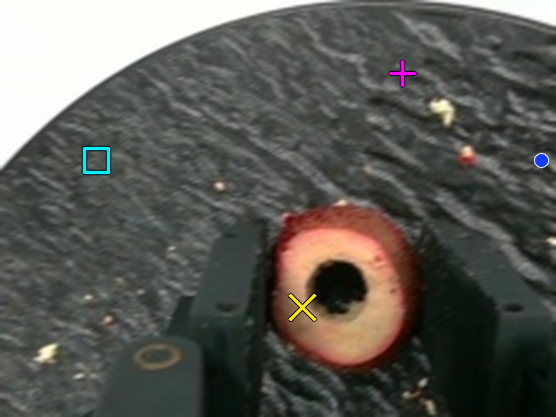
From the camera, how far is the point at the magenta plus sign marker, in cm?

11.5cm

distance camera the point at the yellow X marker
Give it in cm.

8.4cm

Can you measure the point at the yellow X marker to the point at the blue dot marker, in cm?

5.8cm

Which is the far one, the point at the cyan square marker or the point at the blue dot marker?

the point at the cyan square marker

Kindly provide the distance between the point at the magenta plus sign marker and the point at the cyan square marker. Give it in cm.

7.1cm

